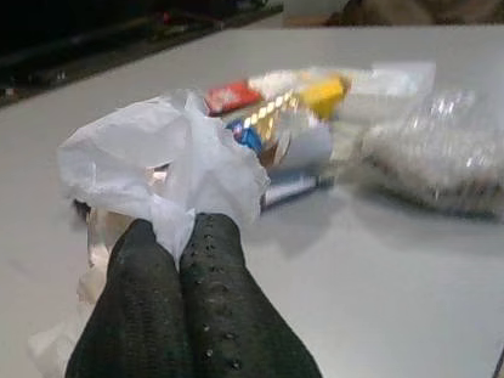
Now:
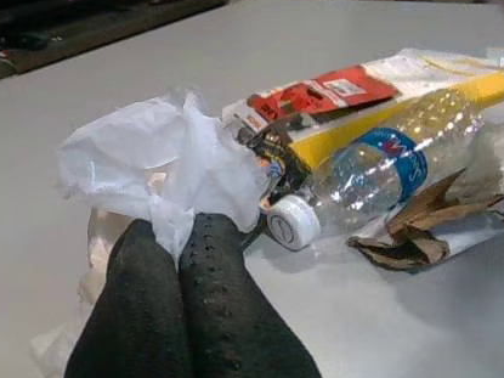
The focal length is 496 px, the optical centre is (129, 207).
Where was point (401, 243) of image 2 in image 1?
hidden
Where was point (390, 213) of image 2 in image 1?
hidden
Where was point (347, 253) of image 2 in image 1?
hidden
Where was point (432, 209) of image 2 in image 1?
hidden
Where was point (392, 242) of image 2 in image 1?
hidden
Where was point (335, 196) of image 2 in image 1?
hidden
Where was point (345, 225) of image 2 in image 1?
hidden
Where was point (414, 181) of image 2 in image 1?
hidden
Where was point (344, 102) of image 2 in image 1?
[222, 107]
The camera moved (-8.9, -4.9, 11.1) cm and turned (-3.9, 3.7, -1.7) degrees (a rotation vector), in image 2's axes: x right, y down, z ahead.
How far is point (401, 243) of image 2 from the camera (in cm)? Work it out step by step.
Same point in image 1: hidden, so can't triangulate
Depth by eye: about 26.3 cm
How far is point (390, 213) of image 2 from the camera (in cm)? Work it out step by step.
Same point in image 1: hidden, so can't triangulate
Depth by eye: about 27.4 cm
